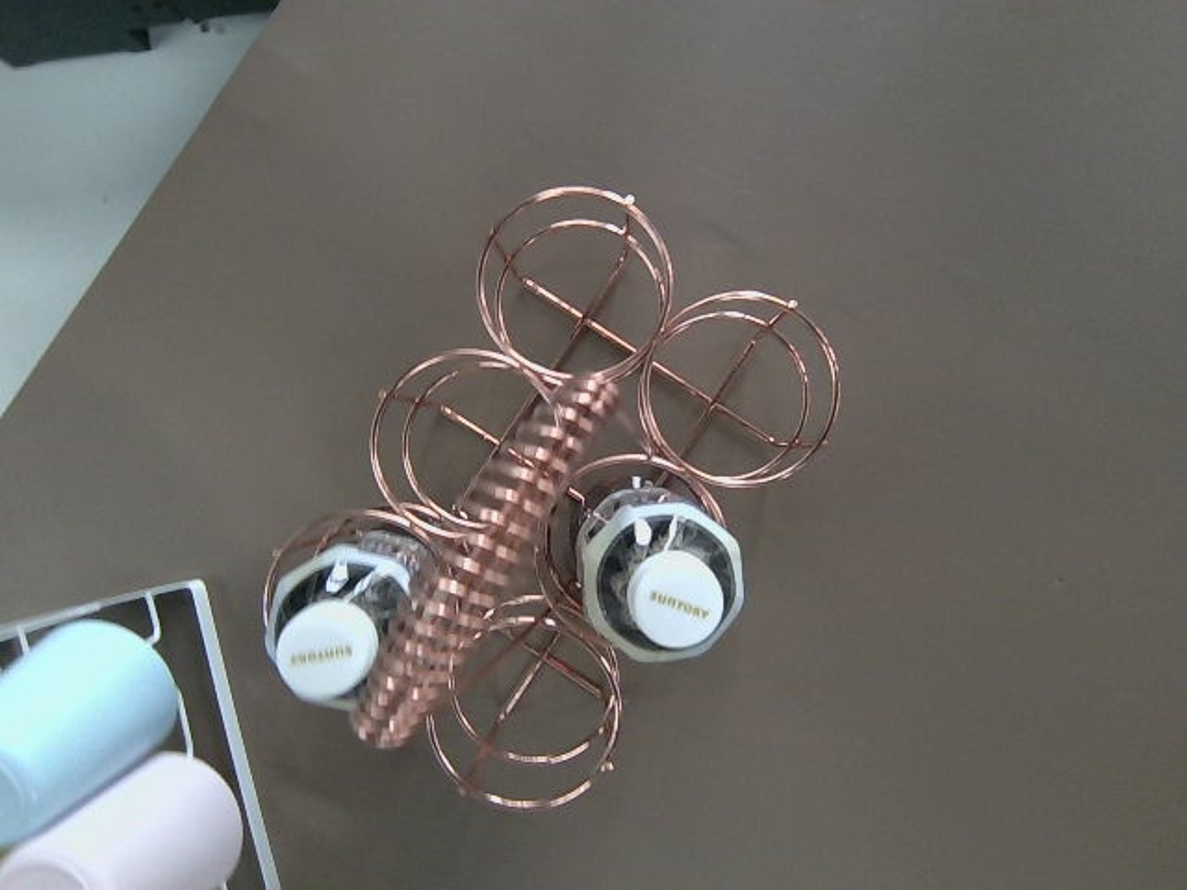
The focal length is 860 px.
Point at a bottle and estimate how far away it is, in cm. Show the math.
Position in the image: (657, 564)
Edge pixels: (581, 578), (739, 557)
Size in the image = sqrt((739 - 581)^2 + (578 - 557)^2) = 159 px
Actual size ≈ 5.7 cm
Distance = focal length * actual size / size in the image = 860 * 5.7 / 159 = 30.8 cm
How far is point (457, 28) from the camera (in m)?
0.50
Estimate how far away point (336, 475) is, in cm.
50.0
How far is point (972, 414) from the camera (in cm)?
49.4
